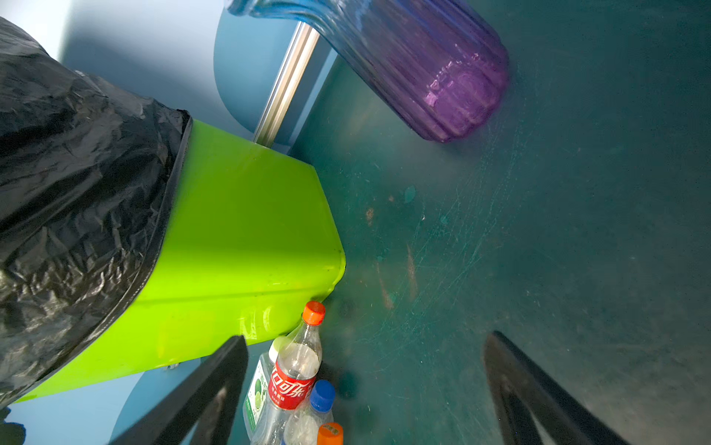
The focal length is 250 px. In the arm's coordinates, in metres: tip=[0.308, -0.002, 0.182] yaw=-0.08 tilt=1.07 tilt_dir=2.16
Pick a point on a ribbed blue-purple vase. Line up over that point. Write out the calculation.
Ribbed blue-purple vase: at (423, 50)
Going straight down, the gripper lands at: (509, 311)
Error right in the picture ≈ 0.007 m, ignoring height (the point only appears left of the landing spot because of the viewpoint)
Error up in the picture ≈ 0.168 m
Picture right, in the arm's axes = (cos(yaw), sin(yaw)) = (cos(-0.08), sin(-0.08)) = (0.997, -0.080)
Picture up, in the arm's axes = (-sin(yaw), cos(yaw)) = (0.080, 0.997)
Move = error right * picture right + error up * picture up = 0.007 * (0.997, -0.080) + 0.168 * (0.080, 0.997) = (0.020, 0.167) m
Goal = tip + move = (0.308, -0.002) + (0.020, 0.167) = (0.328, 0.165) m
Distance to move = sqrt(0.020^2 + 0.167^2) = 0.168 m
Already lined up (within 0.02 m)? 0.168 >= 0.02, so no
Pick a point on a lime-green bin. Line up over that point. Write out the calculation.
Lime-green bin: at (253, 257)
Going straight down, the gripper lands at: (509, 311)
Error right in the picture ≈ -0.205 m
Error up in the picture ≈ 0.049 m
Picture right, in the arm's axes = (cos(yaw), sin(yaw)) = (cos(-0.08), sin(-0.08)) = (0.997, -0.080)
Picture up, in the arm's axes = (-sin(yaw), cos(yaw)) = (0.080, 0.997)
Move = error right * picture right + error up * picture up = -0.205 * (0.997, -0.080) + 0.049 * (0.080, 0.997) = (-0.200, 0.065) m
Goal = tip + move = (0.308, -0.002) + (-0.200, 0.065) = (0.108, 0.063) m
Distance to move = sqrt((-0.200)^2 + 0.065^2) = 0.210 m
Already lined up (within 0.02 m)? 0.210 >= 0.02, so no
